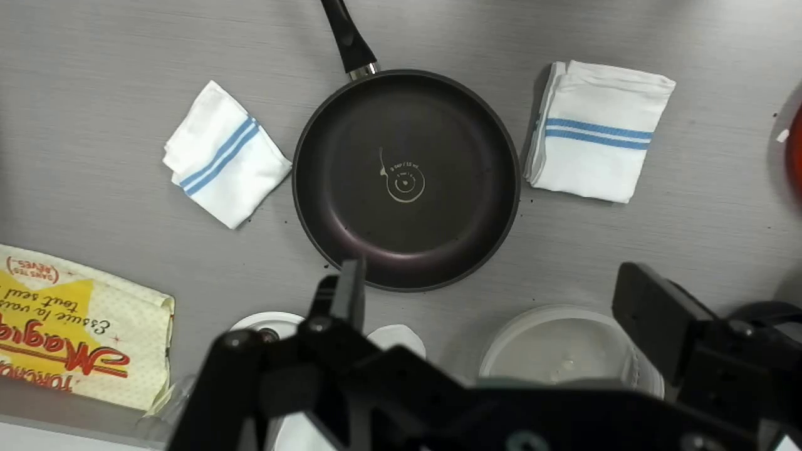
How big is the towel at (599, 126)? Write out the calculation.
Actual span ≈ 17.0 cm
Opposite edges: (582, 196), (614, 67)
Span in the image = √((614 − 582)² + (196 − 67)²) = 133 px
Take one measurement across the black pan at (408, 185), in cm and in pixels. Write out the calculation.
Actual span ≈ 29.0 cm
Opposite edges: (302, 133), (518, 172)
Span in the image = √((518 − 302)² + (172 − 133)²) = 219 px
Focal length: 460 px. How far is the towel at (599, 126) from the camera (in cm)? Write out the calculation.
Depth = focal length × actual span / span in the image = 460 × 17.0 / 133 = 58.8 cm
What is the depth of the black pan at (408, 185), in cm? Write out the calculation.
Depth = focal length × actual span / span in the image = 460 × 29.0 / 219 = 60.9 cm
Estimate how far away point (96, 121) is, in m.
0.71
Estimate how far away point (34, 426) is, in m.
0.82
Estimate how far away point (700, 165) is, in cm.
63.4
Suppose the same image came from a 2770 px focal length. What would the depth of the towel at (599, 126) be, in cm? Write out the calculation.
Depth = focal length × actual span / span in the image = 2770 × 17.0 / 133 = 354.1 cm
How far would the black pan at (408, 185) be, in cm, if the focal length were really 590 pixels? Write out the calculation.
Depth = focal length × actual span / span in the image = 590 × 29.0 / 219 = 78.1 cm
